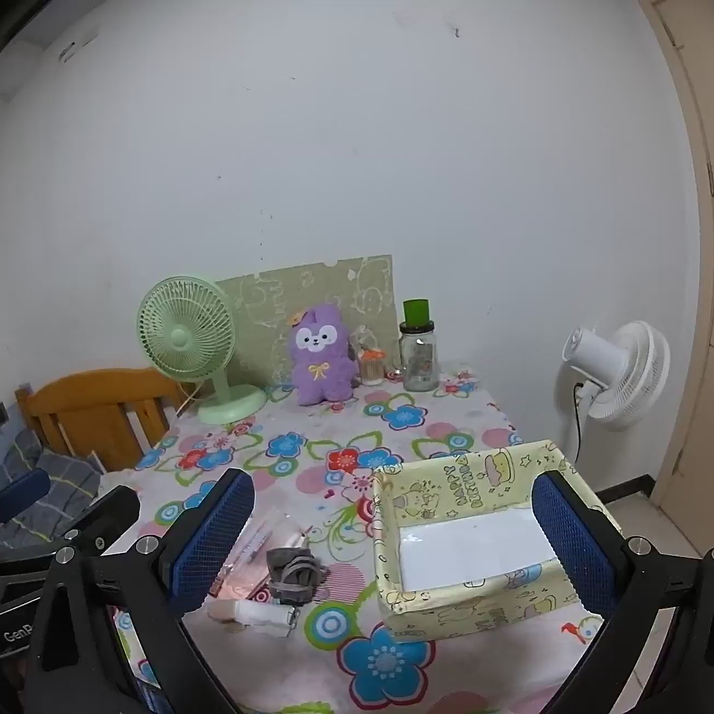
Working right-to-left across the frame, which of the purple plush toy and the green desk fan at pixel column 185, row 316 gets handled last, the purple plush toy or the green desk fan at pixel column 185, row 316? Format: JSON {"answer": "the green desk fan"}
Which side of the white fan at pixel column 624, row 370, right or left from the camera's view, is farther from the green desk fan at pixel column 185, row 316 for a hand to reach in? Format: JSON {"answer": "right"}
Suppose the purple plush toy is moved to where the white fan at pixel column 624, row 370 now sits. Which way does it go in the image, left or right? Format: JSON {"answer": "right"}
